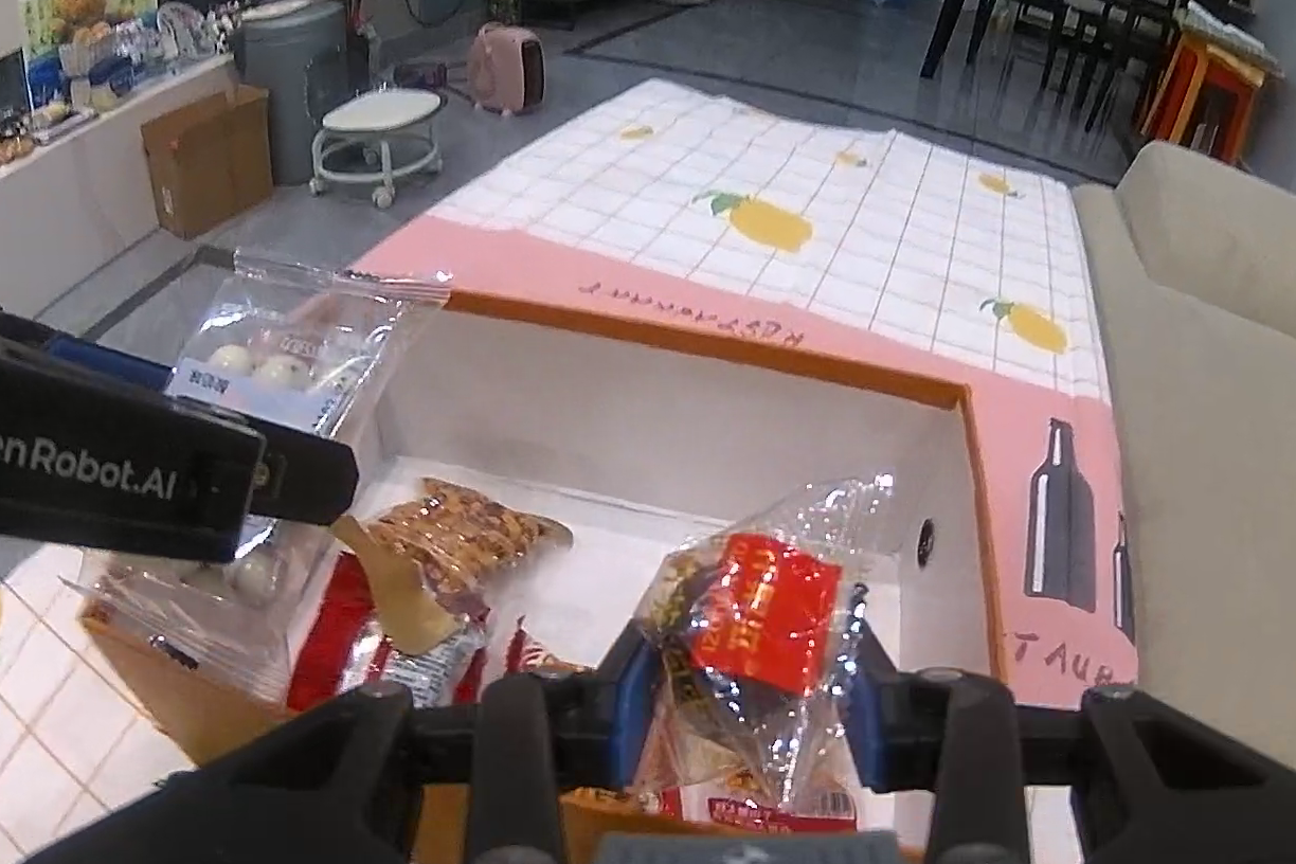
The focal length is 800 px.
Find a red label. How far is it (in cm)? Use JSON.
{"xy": [770, 598], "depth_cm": 12.6}
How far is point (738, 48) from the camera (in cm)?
280.3
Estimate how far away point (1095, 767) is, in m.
0.078
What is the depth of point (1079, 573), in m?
0.413
